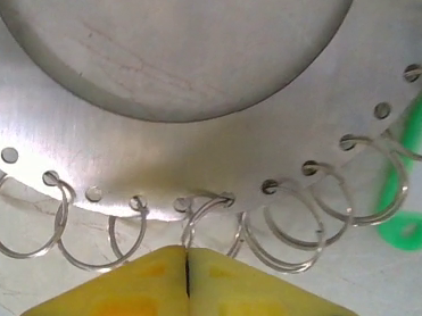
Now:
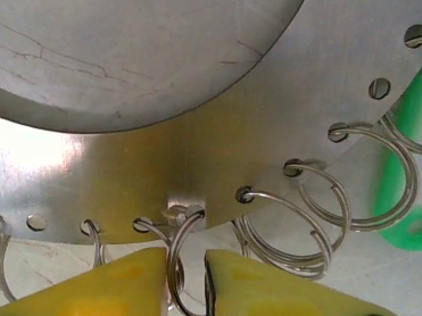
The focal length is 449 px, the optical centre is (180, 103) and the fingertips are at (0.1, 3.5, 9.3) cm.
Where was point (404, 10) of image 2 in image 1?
[405, 53]
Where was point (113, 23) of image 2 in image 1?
[202, 48]
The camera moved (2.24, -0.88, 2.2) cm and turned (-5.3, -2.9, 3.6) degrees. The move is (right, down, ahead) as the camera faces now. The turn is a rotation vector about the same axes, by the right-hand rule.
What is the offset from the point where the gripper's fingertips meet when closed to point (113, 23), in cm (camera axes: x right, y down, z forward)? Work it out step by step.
In image 1: (202, 48)
Lens distortion: small
Without the rotation = (202, 48) rotated by (5.3, 2.9, -3.6) degrees = (220, 3)
Disparity in x = 220 − 113 = 107 px
Pixels from centre = 220 − 180 = 40 px
Depth = (focal length × move right − pixels from centre × move ahead) ÷ disparity = (449 × 2.24 − 40 × 2.2) ÷ 107 = (1005.76 − 88) ÷ 107 = 917.76 ÷ 107 = 8.6 cm
Right of the camera = (x − centre x) × depth ÷ focal length = (113 − 180) × 8.6 ÷ 449 = -1.3 cm
Down from the camera = (y − centre y) × depth ÷ focal length = (23 − 103) × 8.6 ÷ 449 = -1.5 cm
Offset = (right, down, depth) − fingertips = (-1.3, -1.5, 8.6) − (0.1, 3.5, 9.3) = (-1.4, -5.0, -0.7) cm
Would closing now pinch that exact spot? no
